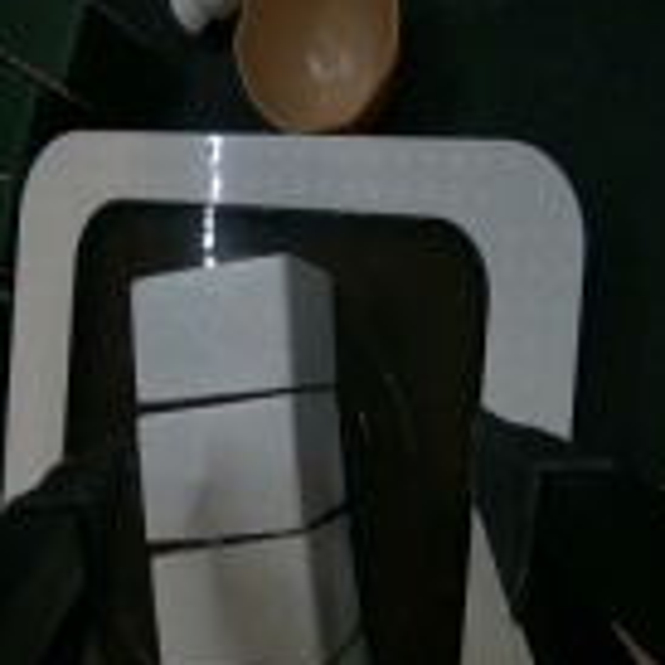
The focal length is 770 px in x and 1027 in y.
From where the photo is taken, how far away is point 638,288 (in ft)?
0.615

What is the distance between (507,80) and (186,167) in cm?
8.3

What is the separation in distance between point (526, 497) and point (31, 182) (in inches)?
5.82

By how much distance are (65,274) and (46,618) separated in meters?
0.117

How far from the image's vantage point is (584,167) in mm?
192

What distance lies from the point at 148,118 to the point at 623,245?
0.133 m

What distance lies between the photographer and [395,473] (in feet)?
0.585

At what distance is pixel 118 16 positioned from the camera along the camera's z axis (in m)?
0.237

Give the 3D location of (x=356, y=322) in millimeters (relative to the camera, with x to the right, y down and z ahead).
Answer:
(5, -2, 184)

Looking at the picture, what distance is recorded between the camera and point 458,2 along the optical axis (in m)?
0.204

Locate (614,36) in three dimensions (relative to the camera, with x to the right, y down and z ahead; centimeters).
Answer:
(6.7, -5.3, 19.2)

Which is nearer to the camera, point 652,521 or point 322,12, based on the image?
point 652,521

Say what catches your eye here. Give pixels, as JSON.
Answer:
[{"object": "white block", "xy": [259, 531]}]

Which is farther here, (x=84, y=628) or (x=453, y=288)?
(x=453, y=288)

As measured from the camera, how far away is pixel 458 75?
0.203 meters

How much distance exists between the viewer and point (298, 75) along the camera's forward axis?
202mm

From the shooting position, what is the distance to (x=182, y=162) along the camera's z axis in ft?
0.637
